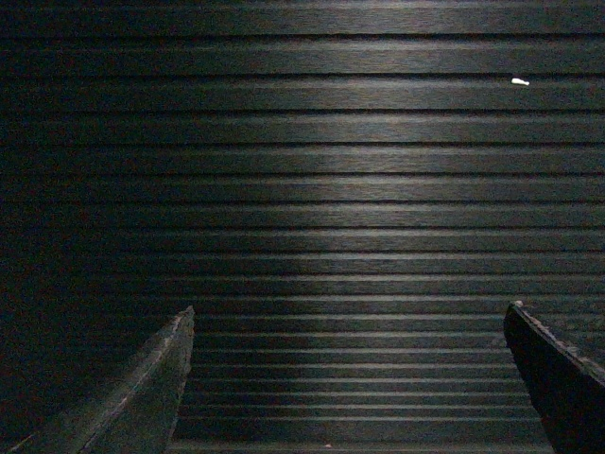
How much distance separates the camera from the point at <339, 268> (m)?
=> Its depth is about 0.318 metres.
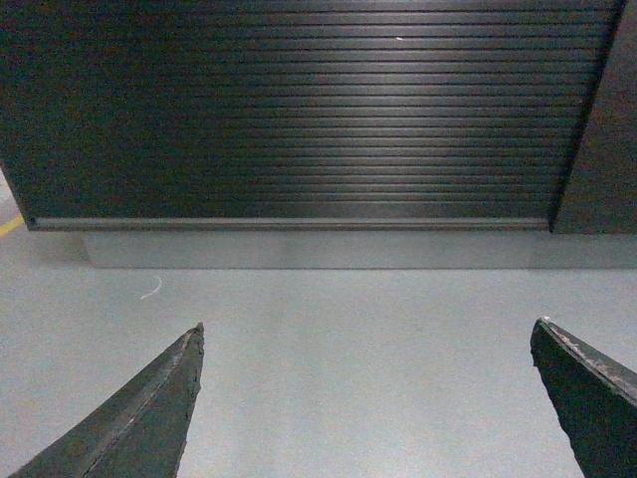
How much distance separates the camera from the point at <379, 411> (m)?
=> Its depth is about 0.753 metres.
